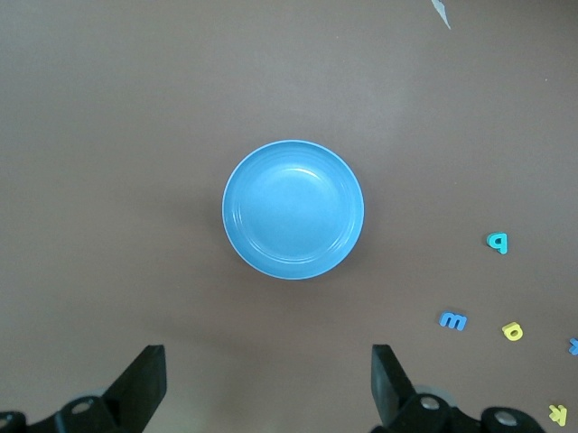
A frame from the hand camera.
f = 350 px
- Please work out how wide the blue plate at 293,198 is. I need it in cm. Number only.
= 19.6
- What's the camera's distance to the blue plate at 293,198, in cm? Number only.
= 50.1
